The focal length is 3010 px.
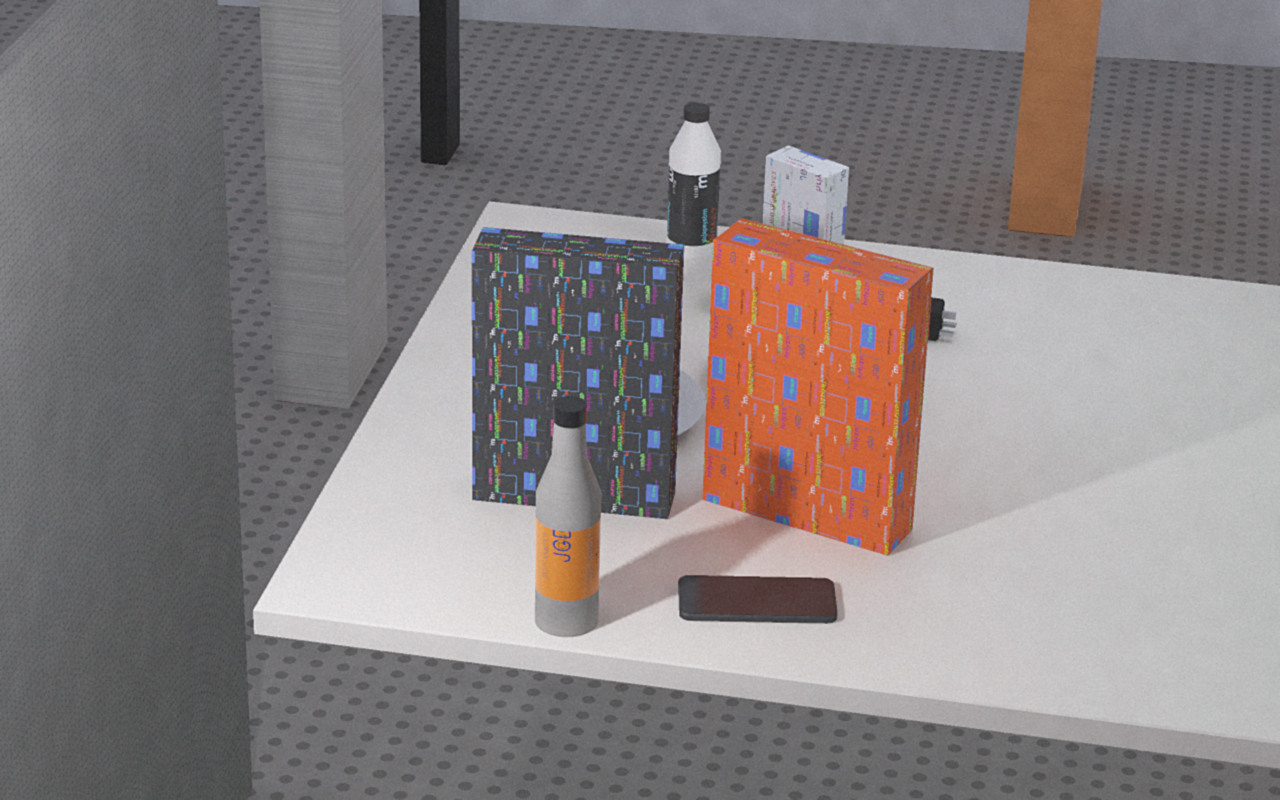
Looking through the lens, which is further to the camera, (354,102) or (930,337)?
(354,102)

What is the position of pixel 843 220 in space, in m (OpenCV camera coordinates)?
(0.227, -0.200, 3.359)

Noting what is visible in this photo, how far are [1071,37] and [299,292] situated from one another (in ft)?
5.126

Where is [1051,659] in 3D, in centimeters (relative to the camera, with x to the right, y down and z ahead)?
(38.1, 24.0, 278.2)

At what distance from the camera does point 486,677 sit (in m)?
4.397

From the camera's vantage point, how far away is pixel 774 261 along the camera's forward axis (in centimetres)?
285.7

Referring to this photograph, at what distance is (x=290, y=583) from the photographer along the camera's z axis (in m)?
2.863

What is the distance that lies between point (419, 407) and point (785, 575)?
49.1 centimetres

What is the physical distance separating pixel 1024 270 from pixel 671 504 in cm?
69.8

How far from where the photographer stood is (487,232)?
114.55 inches

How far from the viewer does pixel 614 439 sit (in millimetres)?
2950

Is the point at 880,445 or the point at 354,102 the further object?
the point at 354,102

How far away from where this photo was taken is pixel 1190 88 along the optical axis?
6.439 meters

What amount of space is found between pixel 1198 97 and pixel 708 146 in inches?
124.59

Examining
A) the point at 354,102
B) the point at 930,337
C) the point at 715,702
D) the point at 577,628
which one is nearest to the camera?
the point at 577,628

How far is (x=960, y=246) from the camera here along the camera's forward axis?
572.1 centimetres

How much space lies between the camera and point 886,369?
2845mm
